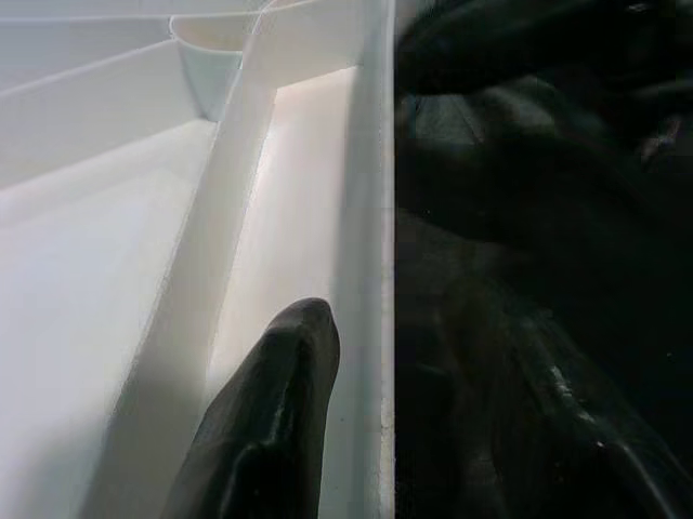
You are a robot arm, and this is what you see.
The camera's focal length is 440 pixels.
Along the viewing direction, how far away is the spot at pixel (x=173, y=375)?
0.104 m.

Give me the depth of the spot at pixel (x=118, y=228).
0.173 m.

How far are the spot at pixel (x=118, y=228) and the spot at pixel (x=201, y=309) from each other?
0.075 m.

